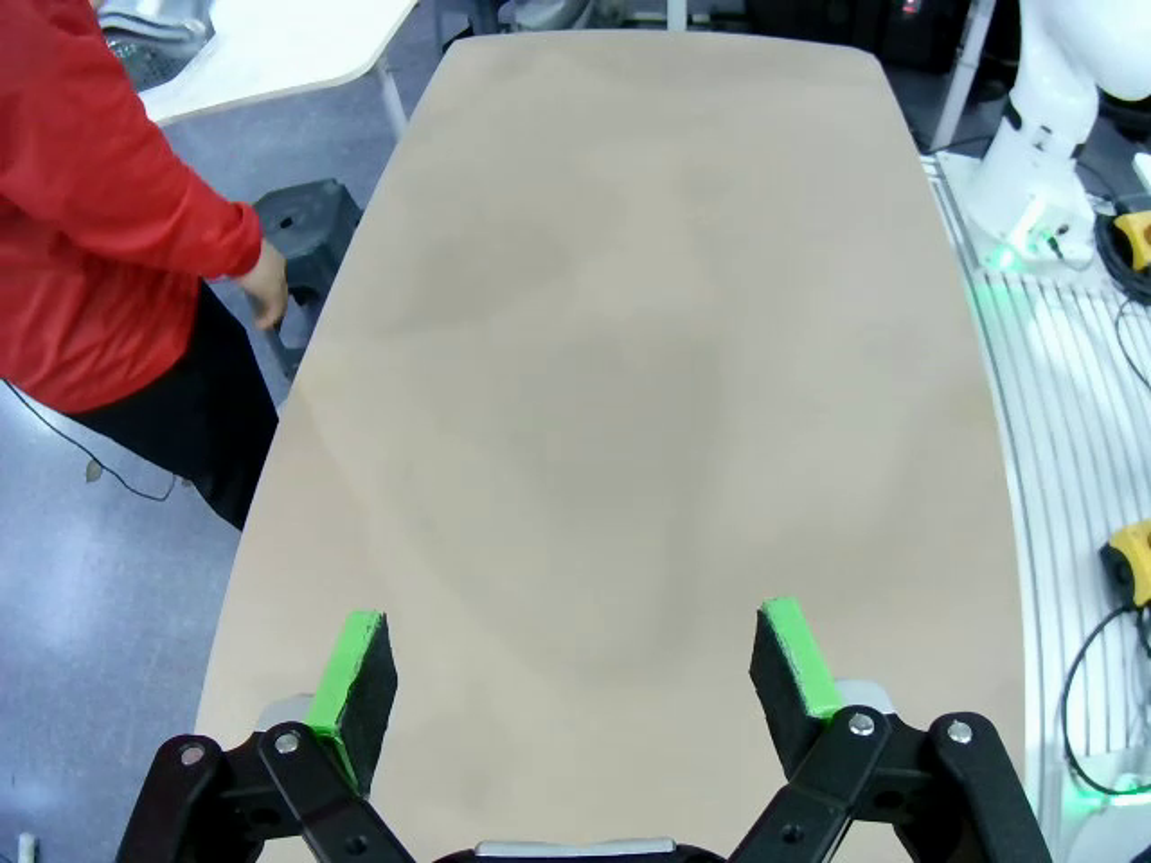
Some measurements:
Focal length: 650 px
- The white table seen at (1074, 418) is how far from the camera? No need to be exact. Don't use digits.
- Six hundred three millimetres
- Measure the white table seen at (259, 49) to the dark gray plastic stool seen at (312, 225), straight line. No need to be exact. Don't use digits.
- Four hundred sixty-eight millimetres
